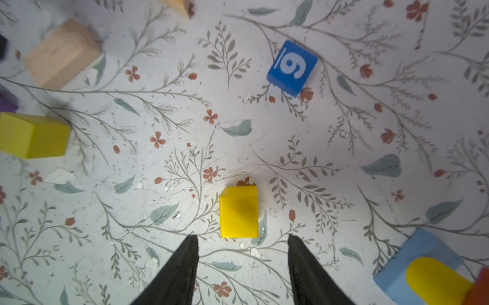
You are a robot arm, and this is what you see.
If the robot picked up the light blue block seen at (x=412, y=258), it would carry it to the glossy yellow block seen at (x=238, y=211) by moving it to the left in the frame.
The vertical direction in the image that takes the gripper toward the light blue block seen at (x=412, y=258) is down.
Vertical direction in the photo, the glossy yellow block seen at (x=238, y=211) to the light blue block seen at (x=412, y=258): down.
